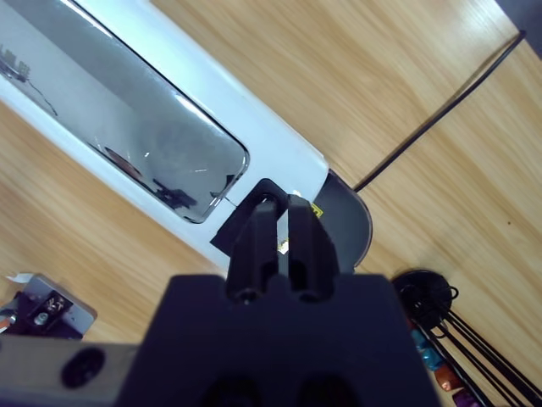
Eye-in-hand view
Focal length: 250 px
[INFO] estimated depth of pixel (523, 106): 33cm
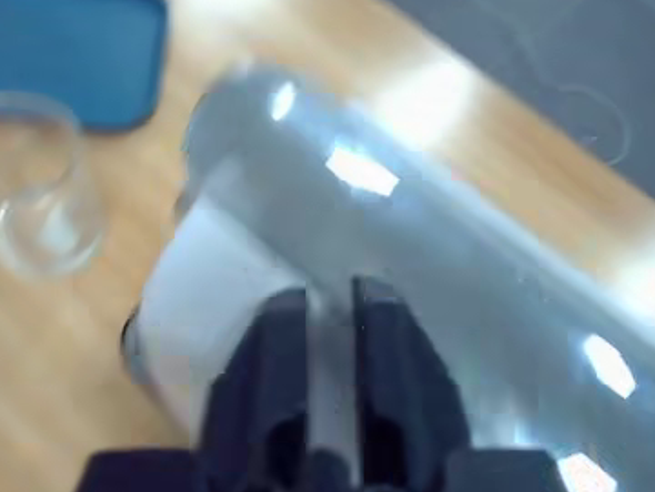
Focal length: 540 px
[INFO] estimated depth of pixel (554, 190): 46cm
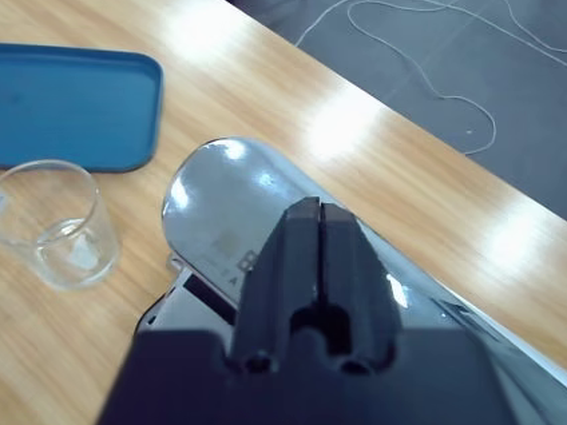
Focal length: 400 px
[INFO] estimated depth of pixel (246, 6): 188cm
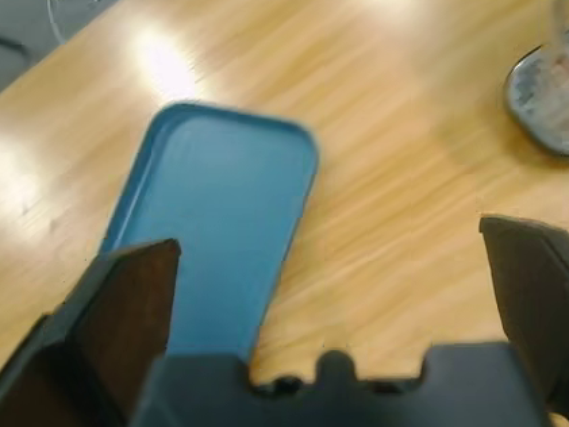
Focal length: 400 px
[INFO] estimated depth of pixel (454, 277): 26cm
